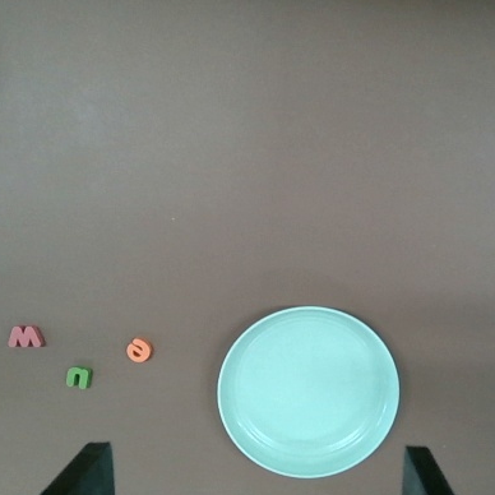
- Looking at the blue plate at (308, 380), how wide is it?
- 19.8 cm
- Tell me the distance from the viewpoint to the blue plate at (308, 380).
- 55.7 cm
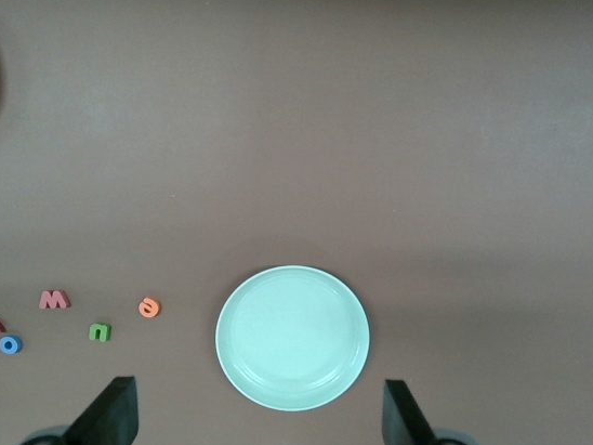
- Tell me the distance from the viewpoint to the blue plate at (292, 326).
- 55.8 cm
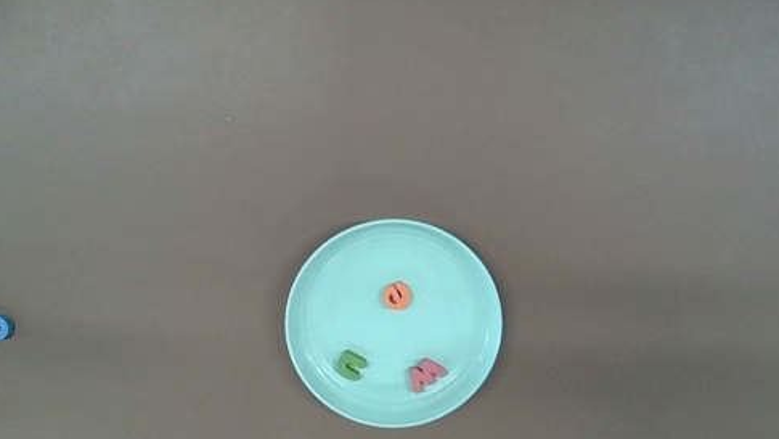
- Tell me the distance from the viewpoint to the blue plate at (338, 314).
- 58.8 cm
